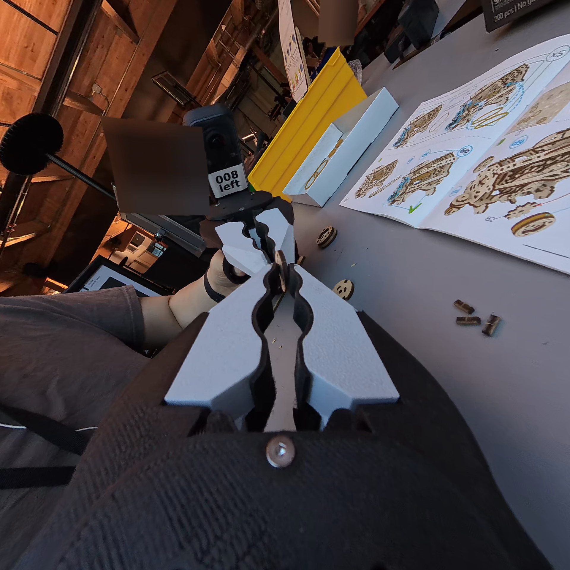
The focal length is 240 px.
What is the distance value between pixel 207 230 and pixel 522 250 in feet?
0.703

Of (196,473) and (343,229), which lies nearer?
(196,473)

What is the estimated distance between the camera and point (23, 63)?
2756mm

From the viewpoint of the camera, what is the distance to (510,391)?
3.45 inches

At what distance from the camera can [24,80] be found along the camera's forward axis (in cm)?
262.3

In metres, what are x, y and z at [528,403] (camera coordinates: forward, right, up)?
(0.082, 0.084, -0.041)

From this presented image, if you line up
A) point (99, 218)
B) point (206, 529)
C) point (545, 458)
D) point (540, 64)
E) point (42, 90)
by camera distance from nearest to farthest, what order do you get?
point (206, 529) < point (545, 458) < point (540, 64) < point (42, 90) < point (99, 218)

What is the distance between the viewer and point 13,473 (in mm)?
199

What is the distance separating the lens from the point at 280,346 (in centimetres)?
23.6

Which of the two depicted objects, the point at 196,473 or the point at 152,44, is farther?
the point at 152,44

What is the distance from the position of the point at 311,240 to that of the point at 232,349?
261 millimetres

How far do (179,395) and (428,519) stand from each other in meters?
0.059

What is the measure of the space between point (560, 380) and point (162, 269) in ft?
4.763

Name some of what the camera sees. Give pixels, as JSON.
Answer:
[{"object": "small wooden disc", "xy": [280, 269]}]

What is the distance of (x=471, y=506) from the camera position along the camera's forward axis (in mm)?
43

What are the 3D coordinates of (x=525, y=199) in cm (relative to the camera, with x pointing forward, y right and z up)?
(11.6, 11.6, 4.1)

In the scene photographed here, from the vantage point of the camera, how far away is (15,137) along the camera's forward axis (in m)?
1.297

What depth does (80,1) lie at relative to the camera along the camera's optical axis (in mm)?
2467
